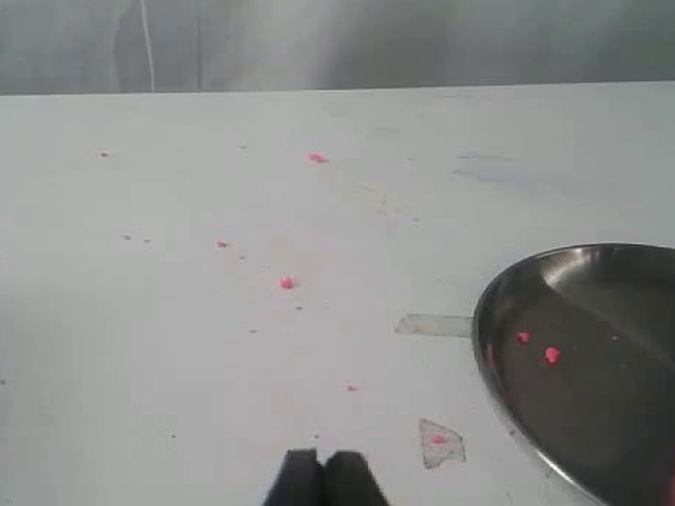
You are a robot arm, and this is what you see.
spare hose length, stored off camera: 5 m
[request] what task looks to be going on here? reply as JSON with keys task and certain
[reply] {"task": "possibly cleaning up or gathering small pink-red bits into a metal dish", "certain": false}
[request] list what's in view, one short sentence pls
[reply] A white table, a dark round metal dish, small pink-red bits, pieces of tape, a grey backdrop and dark gripper tips.
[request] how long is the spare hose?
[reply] The spare hose is 5 m long.
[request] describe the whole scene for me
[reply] A white tabletop is scattered with small pink-red bits, and a dark round metal pan or dish sits at the right edge with a few more bits in it. There are a couple of pieces of clear tape on the table and a greyish, translucent-looking backdrop behind it. Dark gripper tips show at the bottom of the frame.
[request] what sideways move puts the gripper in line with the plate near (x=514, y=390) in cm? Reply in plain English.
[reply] 10.1 cm right, approximately.
